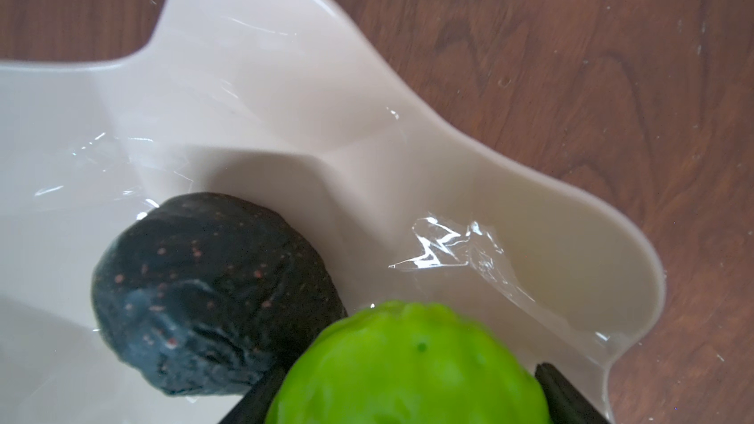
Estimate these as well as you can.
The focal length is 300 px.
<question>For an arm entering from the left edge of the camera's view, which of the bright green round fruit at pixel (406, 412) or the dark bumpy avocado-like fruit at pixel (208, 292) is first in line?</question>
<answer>The dark bumpy avocado-like fruit</answer>
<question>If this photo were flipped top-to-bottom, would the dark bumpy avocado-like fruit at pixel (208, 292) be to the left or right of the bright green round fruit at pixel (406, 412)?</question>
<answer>Left</answer>
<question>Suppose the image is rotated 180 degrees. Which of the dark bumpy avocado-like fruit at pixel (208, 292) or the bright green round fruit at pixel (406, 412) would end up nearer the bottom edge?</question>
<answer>The dark bumpy avocado-like fruit</answer>
